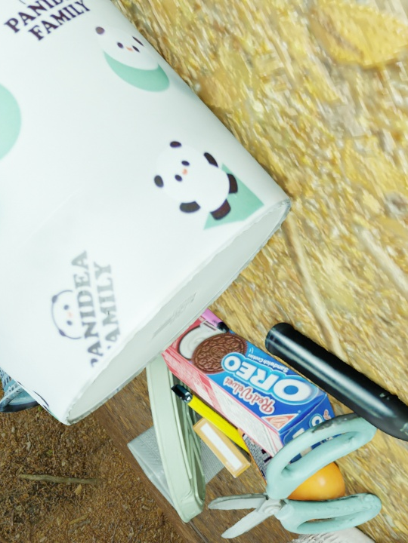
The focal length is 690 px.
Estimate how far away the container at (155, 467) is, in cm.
97.6
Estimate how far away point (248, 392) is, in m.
0.603
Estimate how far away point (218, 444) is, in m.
0.842
